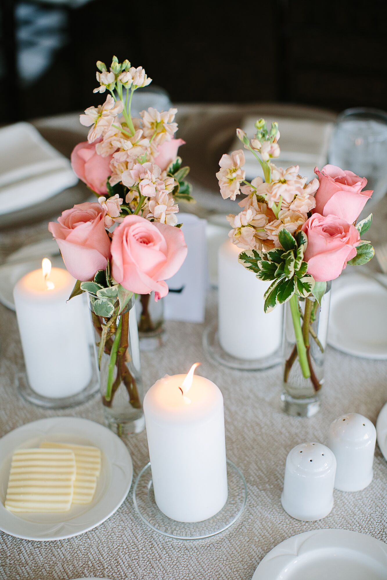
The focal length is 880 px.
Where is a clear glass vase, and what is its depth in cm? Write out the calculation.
Location: (119, 366)
Opposite edges: (111, 299), (127, 433)
Size in the image = sqrt((127 - 111)**2 + (433 - 299)**2) = 135 px
Real size ~ 13.5 cm
Distance = focal length * real size / size in the image = 880 * 13.5 / 135 = 88.0 cm
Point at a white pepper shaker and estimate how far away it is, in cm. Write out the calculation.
Location: (309, 482)
Opposite edges: (304, 520), (313, 442)
Size in the image = sqrt((313 - 304)**2 + (520 - 442)**2) = 79 px
Real size ~ 7.1 cm
Distance = focal length * real size / size in the image = 880 * 7.1 / 79 = 79.1 cm
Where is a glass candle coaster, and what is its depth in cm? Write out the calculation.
Location: (190, 527)
Opposite edges: (135, 509), (243, 507)
Size in the image = sqrt((243 - 135)**2 + (509 - 507)**2) = 108 px
Real size ~ 10.1 cm
Distance = focal length * real size / size in the image = 880 * 10.1 / 108 = 82.3 cm
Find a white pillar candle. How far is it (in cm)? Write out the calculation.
Location: (186, 446)
Opposite edges: (181, 375), (192, 521)
Size in the image = sqrt((192 - 181)**2 + (521 - 375)**2) = 146 px
Real size ~ 13.0 cm
Distance = focal length * real size / size in the image = 880 * 13.0 / 146 = 78.4 cm
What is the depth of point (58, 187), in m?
1.251
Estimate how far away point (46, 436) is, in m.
0.902
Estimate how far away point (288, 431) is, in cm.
91.0
